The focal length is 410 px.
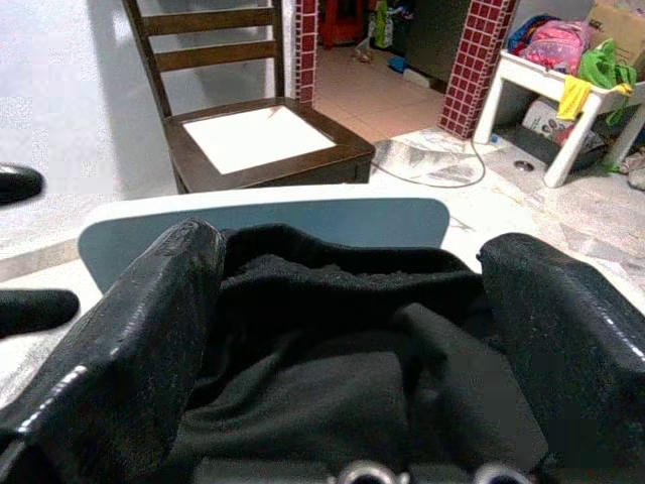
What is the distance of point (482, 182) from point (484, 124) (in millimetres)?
340

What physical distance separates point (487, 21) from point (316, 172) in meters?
1.18

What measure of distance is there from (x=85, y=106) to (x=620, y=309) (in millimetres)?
1175

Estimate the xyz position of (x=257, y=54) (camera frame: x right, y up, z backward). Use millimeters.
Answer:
(-172, 477, -1055)

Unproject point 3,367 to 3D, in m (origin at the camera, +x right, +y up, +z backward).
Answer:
(-0.737, -0.296, -0.934)

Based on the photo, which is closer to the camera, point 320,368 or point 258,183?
point 320,368

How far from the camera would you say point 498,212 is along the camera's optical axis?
1.43 meters

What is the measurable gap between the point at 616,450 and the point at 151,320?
7.3 centimetres

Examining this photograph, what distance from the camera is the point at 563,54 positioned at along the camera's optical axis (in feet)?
4.64

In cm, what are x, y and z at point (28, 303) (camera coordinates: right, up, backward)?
(-12.0, -2.6, -16.5)

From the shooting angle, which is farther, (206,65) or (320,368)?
(206,65)

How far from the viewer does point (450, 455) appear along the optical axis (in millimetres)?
168

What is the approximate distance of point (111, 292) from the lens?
7.0 cm

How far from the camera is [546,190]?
1.55 meters

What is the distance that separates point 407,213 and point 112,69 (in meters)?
0.90

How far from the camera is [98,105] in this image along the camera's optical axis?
1007 mm

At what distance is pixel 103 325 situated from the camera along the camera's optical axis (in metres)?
0.06

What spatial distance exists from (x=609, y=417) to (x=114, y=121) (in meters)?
1.19

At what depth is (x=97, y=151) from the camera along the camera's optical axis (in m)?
1.07

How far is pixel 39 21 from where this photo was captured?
0.87 metres

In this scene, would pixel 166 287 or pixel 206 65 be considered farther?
pixel 206 65

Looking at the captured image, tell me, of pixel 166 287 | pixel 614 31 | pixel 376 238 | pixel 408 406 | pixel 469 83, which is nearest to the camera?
pixel 166 287

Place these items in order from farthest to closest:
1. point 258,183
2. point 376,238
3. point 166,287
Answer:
point 258,183 → point 376,238 → point 166,287
